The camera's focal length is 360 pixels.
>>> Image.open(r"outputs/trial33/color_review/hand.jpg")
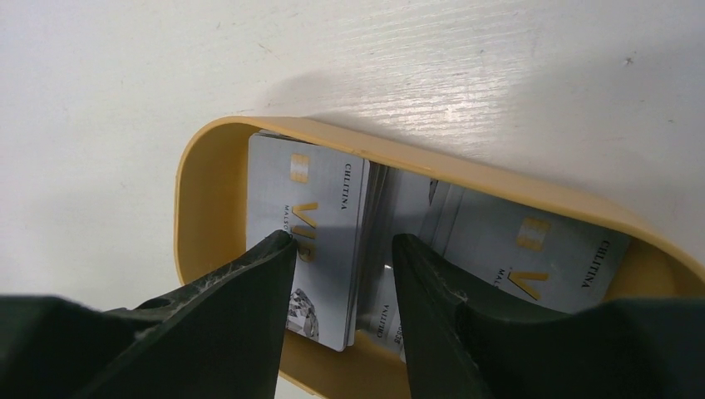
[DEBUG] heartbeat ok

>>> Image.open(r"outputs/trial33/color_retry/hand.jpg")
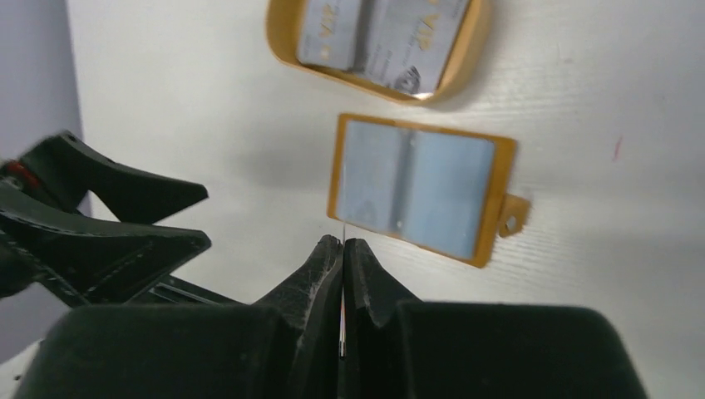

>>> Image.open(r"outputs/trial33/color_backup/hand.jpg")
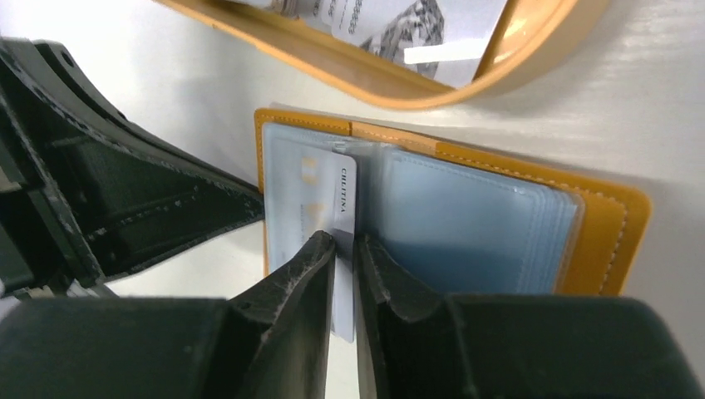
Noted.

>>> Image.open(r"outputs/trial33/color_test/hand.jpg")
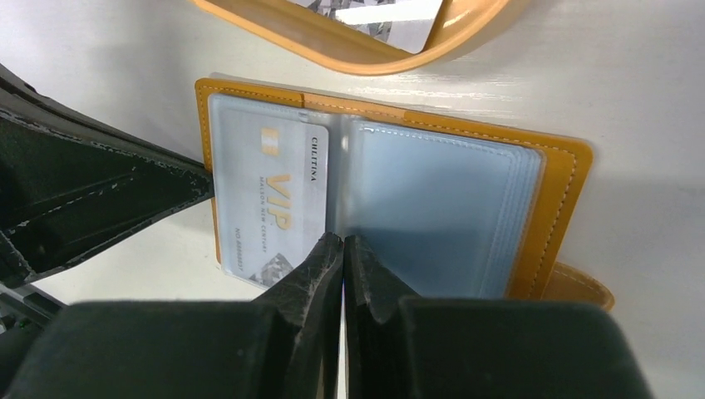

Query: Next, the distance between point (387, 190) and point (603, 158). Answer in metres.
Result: 0.068 m
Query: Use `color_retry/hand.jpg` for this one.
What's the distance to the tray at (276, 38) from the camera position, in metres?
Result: 0.329 m
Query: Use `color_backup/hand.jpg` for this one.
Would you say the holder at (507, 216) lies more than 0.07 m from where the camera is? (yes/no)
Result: yes
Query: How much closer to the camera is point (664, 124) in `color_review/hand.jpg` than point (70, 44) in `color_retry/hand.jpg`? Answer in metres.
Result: 0.568 m
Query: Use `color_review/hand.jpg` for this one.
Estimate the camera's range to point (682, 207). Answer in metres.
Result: 0.115 m
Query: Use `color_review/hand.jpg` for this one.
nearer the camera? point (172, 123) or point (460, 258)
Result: point (460, 258)
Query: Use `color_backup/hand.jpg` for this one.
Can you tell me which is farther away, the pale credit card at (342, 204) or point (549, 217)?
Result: the pale credit card at (342, 204)
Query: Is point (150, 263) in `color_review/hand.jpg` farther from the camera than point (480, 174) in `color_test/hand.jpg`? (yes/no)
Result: yes
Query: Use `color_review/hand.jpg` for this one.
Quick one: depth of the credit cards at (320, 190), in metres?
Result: 0.139 m
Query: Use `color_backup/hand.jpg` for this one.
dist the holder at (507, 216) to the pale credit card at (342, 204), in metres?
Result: 0.063 m
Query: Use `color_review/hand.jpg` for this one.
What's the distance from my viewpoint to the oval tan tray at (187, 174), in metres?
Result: 0.151 m
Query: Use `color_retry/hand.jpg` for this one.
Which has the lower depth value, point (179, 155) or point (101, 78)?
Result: point (179, 155)
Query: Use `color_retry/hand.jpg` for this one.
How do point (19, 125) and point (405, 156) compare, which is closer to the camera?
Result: point (405, 156)
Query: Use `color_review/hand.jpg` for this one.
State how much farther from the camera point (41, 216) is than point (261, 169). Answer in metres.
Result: 0.146 m
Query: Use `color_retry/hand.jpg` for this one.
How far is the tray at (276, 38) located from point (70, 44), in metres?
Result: 0.605 m
